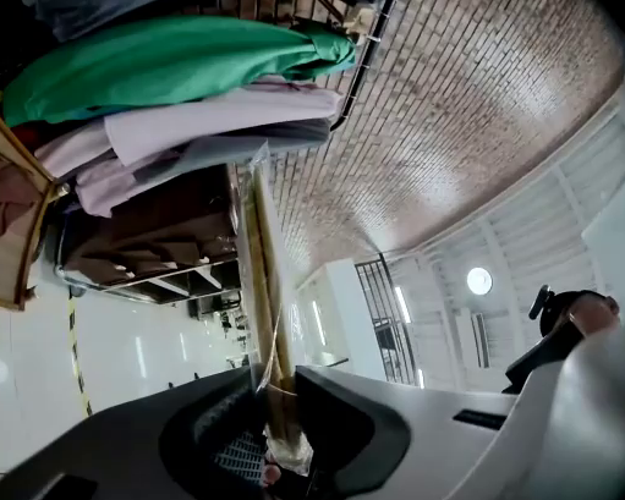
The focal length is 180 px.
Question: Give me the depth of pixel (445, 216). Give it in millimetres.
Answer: Approximately 3069 millimetres

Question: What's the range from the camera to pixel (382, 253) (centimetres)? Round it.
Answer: Approximately 434 centimetres

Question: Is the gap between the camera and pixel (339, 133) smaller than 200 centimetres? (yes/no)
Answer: Yes

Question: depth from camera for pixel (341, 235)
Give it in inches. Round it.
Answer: Approximately 98 inches

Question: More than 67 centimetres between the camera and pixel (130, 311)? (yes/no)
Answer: Yes

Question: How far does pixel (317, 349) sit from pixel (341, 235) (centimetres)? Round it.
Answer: Approximately 338 centimetres

